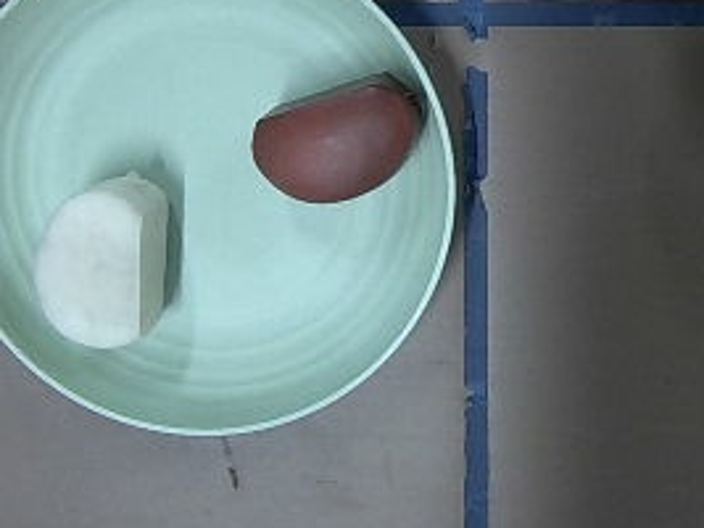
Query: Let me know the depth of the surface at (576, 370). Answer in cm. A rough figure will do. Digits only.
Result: 51
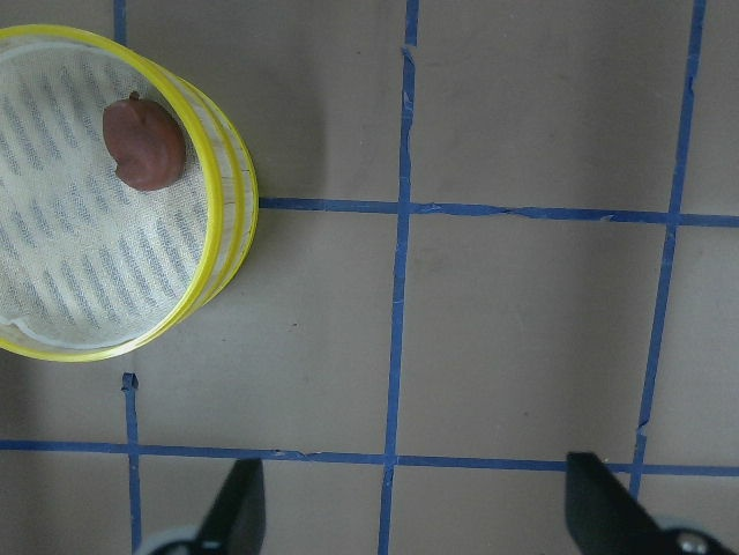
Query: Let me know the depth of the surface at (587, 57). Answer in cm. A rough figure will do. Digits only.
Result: 45
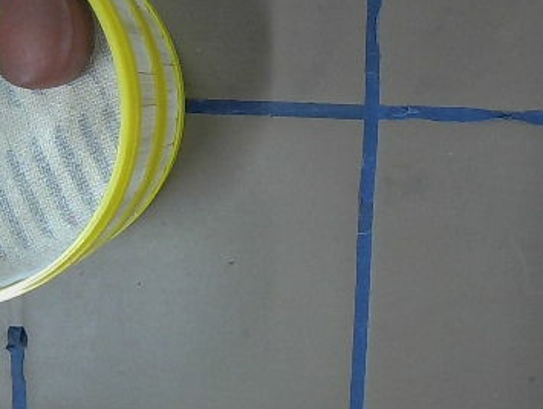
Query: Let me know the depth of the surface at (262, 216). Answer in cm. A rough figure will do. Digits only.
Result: 50
